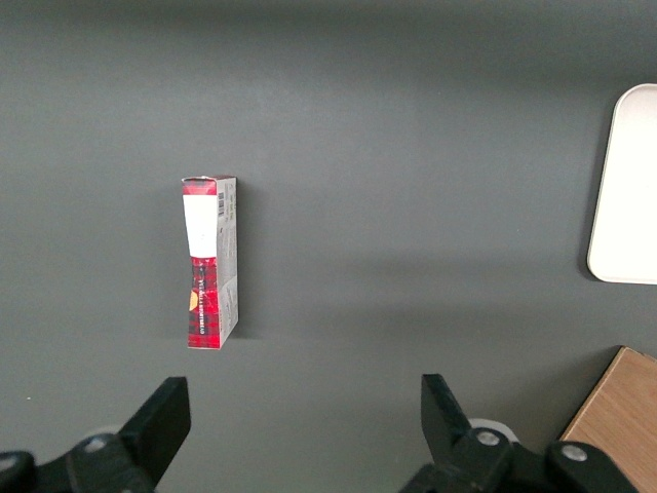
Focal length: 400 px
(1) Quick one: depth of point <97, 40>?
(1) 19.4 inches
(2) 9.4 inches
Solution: 1
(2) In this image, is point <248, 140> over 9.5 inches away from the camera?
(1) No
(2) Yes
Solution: 2
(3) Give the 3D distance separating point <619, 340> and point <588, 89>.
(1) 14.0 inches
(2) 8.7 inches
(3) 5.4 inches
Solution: 1
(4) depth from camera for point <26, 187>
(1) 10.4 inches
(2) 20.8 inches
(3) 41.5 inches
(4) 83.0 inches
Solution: 2
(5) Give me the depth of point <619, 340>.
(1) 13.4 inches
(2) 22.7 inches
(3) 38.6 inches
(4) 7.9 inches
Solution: 2
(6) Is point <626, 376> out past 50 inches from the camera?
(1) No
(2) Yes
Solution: 1
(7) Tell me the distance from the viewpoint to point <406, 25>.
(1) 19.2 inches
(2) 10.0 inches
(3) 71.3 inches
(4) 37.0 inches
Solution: 1
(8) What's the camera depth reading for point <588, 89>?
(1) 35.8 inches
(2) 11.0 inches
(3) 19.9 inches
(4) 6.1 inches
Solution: 3
